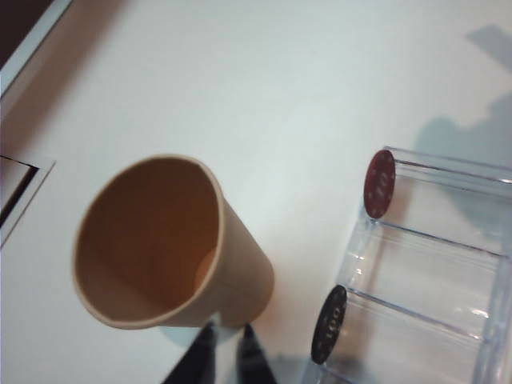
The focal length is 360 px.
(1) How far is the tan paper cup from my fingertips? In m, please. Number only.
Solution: 0.124
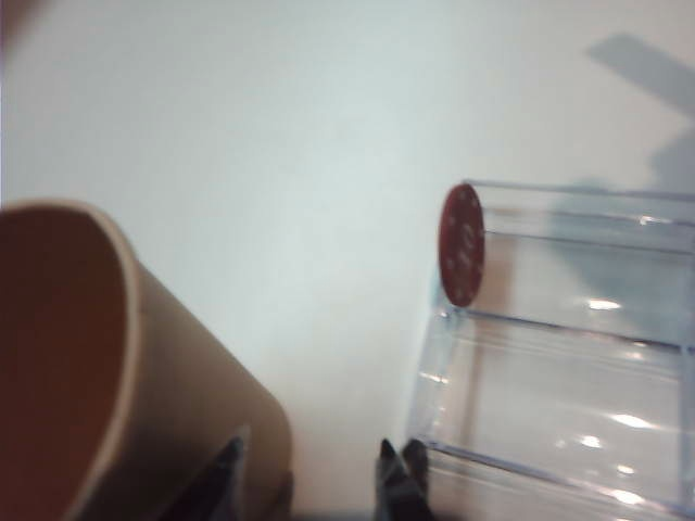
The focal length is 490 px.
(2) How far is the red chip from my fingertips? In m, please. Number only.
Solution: 0.084
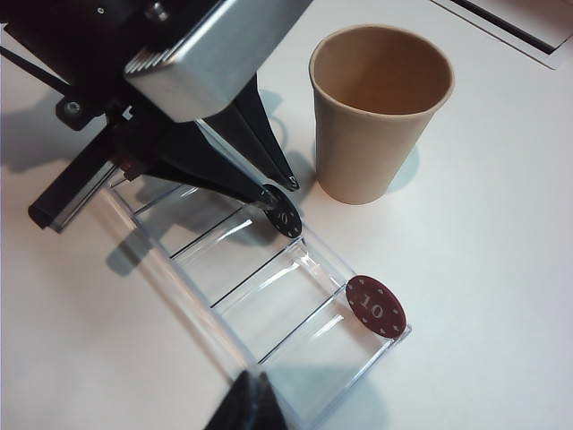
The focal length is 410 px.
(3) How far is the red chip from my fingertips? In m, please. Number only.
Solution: 0.134
